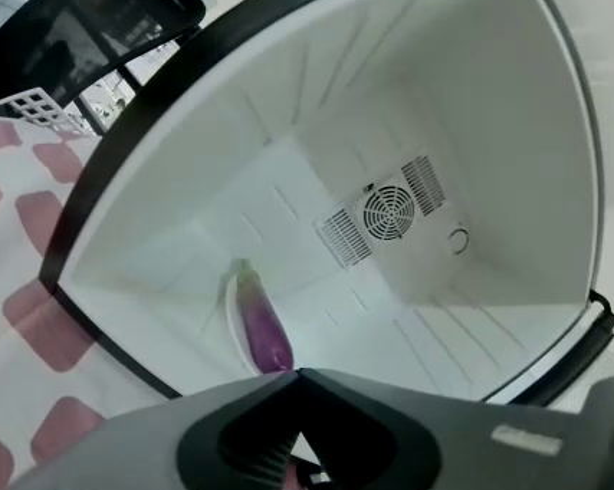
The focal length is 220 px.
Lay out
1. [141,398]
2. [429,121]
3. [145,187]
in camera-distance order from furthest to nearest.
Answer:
[429,121] > [141,398] > [145,187]

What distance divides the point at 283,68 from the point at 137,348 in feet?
0.773

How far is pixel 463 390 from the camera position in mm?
214

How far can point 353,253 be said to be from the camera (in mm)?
356

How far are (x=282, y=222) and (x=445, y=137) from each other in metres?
0.275

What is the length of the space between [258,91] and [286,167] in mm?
183

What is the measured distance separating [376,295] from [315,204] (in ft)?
0.647

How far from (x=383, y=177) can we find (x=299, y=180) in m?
0.126

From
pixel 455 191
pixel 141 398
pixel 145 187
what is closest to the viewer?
pixel 145 187

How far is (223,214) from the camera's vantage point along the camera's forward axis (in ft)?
1.030

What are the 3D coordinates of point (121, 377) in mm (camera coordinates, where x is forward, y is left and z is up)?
(143, 178, -125)

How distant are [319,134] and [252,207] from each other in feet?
0.471

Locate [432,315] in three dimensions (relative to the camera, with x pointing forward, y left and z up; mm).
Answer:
(344, -222, -119)

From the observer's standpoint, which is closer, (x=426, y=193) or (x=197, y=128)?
(x=197, y=128)

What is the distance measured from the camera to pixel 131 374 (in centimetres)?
15.4

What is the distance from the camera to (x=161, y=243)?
0.230 m

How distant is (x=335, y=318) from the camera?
0.390 metres

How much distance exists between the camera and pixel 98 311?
12.5 centimetres

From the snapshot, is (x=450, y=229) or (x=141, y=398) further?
(x=450, y=229)

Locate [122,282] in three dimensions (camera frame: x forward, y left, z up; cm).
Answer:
(14.9, 15.8, -2.9)

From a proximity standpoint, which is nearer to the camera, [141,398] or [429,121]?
[141,398]

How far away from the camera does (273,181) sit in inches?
12.20

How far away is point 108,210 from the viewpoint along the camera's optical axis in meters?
0.103
